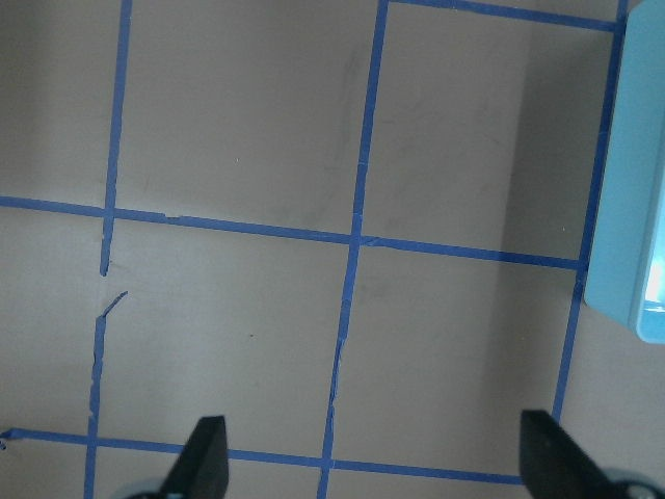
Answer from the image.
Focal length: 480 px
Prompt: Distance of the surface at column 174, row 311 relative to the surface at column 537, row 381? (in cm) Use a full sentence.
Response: The surface at column 174, row 311 lies at a distance from the surface at column 537, row 381 of about 38.8 cm.

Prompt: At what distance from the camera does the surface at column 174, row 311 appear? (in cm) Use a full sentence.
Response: The distance from the camera to the surface at column 174, row 311 is 49.3 cm.

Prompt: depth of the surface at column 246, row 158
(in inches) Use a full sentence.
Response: The depth of the surface at column 246, row 158 is 18.8 in.

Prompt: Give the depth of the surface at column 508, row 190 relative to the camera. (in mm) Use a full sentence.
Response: The range from the camera to the surface at column 508, row 190 is 490 mm.

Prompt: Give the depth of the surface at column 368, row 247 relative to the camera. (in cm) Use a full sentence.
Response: In camera coordinates, the surface at column 368, row 247 has a depth of 49.2 cm.

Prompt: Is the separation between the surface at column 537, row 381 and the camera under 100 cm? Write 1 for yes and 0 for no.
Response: 1

